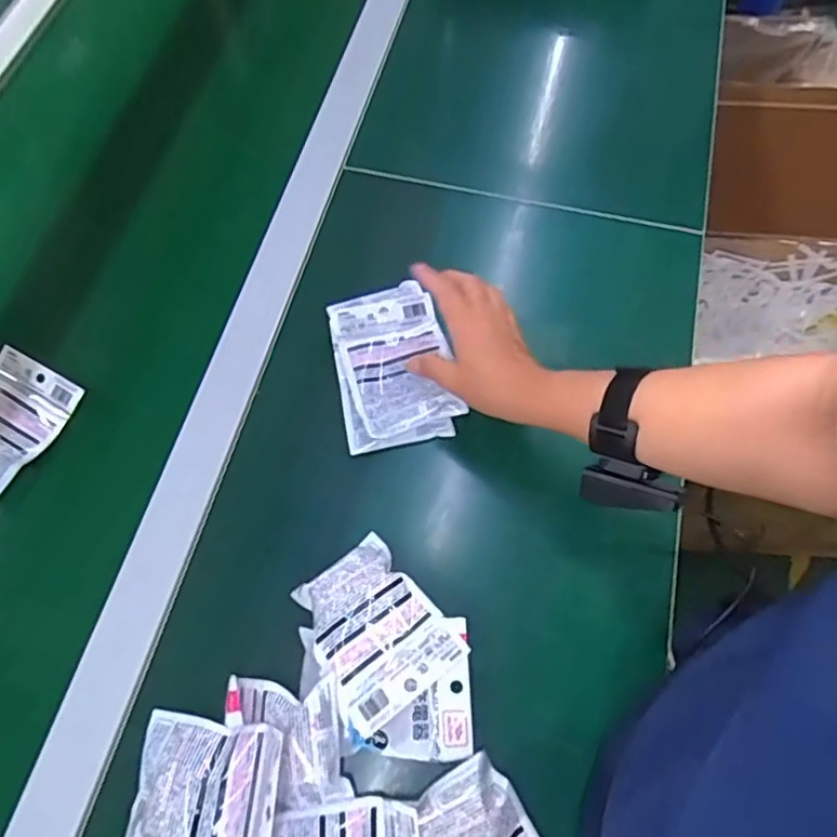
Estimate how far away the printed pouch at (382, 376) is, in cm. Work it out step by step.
Opposite edges: (382, 290), (411, 444)
Real size ≈ 14.7 cm
Size in pixels = sqrt((411 - 382)^2 + (444 - 290)^2) = 157 px
Focal length ≈ 640 px
Depth = focal length * real size / size in pixels = 640 * 14.7 / 157 = 59.9 cm
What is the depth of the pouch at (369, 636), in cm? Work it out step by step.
Opposite edges: (316, 577), (416, 698)
Real size ≈ 12.2 cm
Size in pixels = sqrt((416 - 316)^2 + (698 - 577)^2) = 157 px
Depth = focal length * real size / size in pixels = 640 * 12.2 / 157 = 49.7 cm
